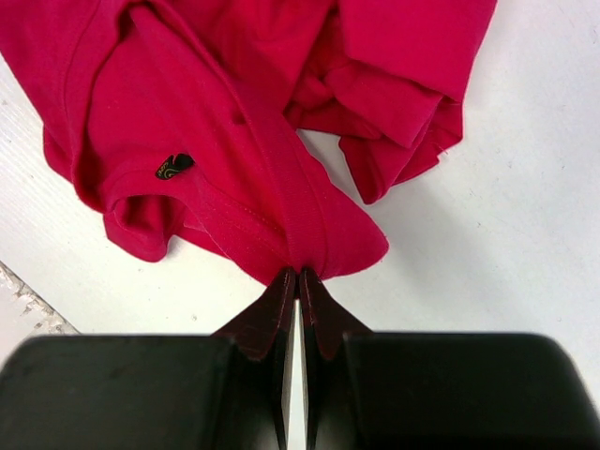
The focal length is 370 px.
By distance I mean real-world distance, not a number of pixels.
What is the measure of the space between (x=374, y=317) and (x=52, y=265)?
24.5 cm

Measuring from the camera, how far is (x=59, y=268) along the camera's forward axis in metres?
0.278

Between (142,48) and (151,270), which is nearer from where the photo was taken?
(142,48)

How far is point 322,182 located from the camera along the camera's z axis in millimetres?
160

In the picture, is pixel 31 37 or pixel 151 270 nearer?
pixel 31 37

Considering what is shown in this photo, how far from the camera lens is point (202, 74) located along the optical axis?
0.174 metres

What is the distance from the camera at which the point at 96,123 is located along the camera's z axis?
7.86 inches

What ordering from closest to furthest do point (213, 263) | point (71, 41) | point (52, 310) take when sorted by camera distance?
point (71, 41) → point (213, 263) → point (52, 310)

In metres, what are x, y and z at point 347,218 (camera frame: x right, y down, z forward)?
(0.022, -0.002, 0.161)

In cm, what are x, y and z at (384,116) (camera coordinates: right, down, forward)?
(4.3, -5.2, 17.8)

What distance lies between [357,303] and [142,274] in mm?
159

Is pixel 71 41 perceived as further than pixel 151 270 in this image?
No

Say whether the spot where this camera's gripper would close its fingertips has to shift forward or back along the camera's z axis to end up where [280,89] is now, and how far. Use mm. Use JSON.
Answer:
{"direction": "forward", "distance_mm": 31}

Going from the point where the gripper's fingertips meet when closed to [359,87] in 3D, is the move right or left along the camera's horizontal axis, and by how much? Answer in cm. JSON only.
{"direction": "right", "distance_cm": 3.0}

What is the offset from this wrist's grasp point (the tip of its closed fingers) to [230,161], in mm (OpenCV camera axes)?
(-31, -49, 21)

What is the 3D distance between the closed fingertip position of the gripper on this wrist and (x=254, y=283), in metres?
0.122

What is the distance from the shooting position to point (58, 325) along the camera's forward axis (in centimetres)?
29.7

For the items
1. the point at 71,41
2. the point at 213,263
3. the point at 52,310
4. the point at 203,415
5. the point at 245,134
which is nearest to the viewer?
the point at 203,415

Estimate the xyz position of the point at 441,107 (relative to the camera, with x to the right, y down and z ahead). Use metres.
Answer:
(0.076, -0.061, 0.193)

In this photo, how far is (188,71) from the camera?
176 mm

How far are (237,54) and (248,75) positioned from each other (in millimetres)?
12

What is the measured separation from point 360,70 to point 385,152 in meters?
0.044

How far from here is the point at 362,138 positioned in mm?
203

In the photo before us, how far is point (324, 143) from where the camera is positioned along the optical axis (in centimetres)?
22.2

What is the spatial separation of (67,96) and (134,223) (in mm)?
78

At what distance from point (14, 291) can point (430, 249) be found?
1.042ft

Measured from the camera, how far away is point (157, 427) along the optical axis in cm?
3.1
